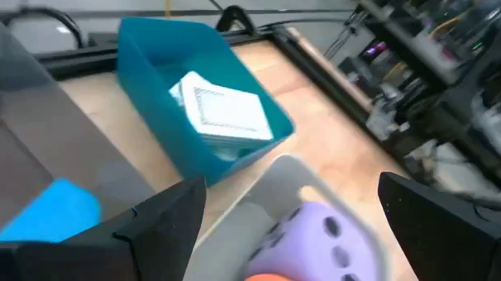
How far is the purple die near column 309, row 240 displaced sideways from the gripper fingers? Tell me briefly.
Best guess: 21 mm to the right.

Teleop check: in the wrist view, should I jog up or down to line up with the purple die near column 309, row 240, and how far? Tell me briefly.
Nudge it 83 mm down.

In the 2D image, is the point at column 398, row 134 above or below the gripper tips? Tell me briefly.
In the 2D image, the point at column 398, row 134 is above the gripper tips.

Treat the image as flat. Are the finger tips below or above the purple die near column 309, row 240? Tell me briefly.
The finger tips appear above the purple die near column 309, row 240 in the image.

